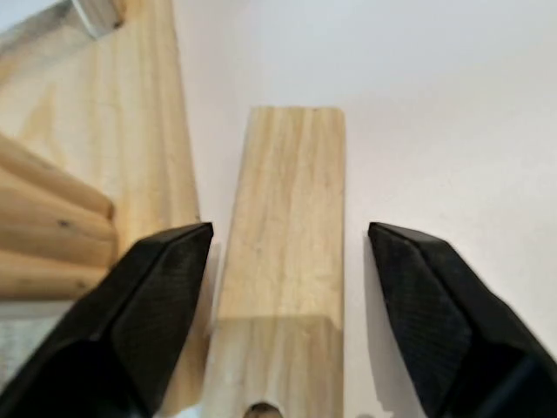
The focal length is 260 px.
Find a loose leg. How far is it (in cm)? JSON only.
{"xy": [284, 218], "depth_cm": 9.7}
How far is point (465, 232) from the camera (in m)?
0.096
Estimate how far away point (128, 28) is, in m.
0.166
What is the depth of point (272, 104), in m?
0.125
